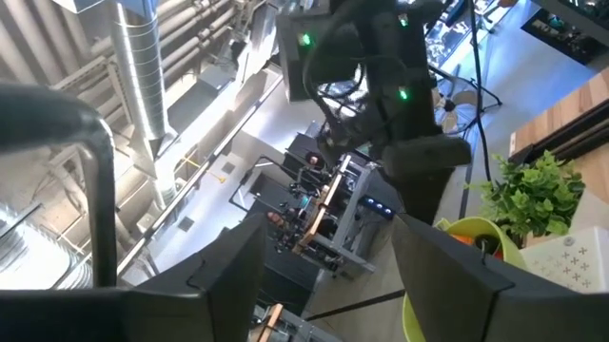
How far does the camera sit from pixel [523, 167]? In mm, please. 423 millimetres
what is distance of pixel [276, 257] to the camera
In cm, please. 409.7 centimetres
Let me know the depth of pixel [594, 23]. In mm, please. 1387 millimetres
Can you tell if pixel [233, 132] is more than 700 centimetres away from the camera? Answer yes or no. no
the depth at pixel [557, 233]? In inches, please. 14.6 inches
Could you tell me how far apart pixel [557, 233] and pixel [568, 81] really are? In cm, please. 230.7 centimetres
